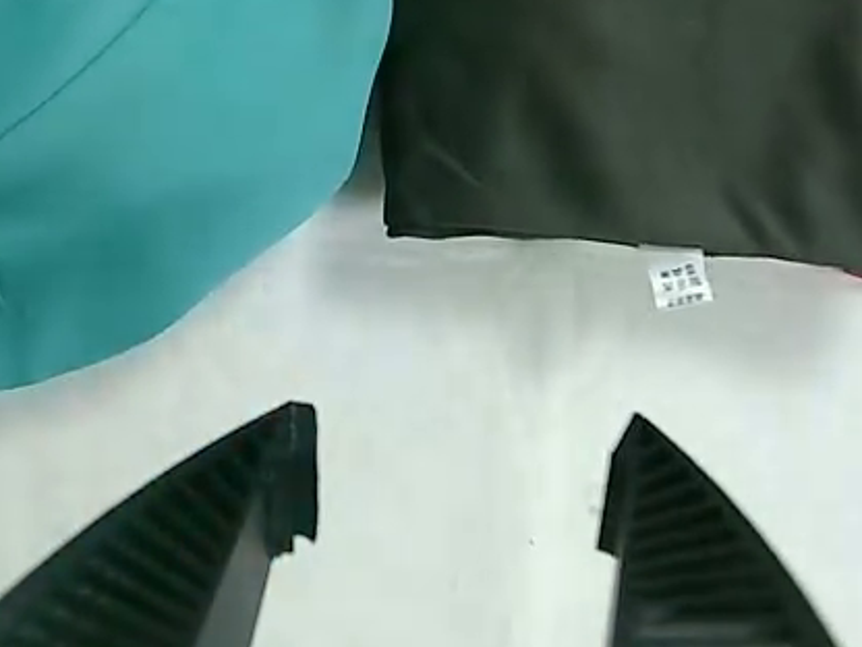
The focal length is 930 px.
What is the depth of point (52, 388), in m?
0.262
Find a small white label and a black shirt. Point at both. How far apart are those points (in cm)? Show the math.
Small white label: at (682, 283), depth ≈ 21.8 cm
Black shirt: at (678, 36), depth ≈ 21.7 cm
Gap in the image plane ≈ 5.7 cm
Depth gap = 21.8 - 21.7 = 0.1 cm
Straight-line distance = √(gap in the image plane² + depth gap²) = √(5.7² + 0.1²) = 5.7 cm
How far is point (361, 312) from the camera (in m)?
0.263
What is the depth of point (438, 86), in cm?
22.2
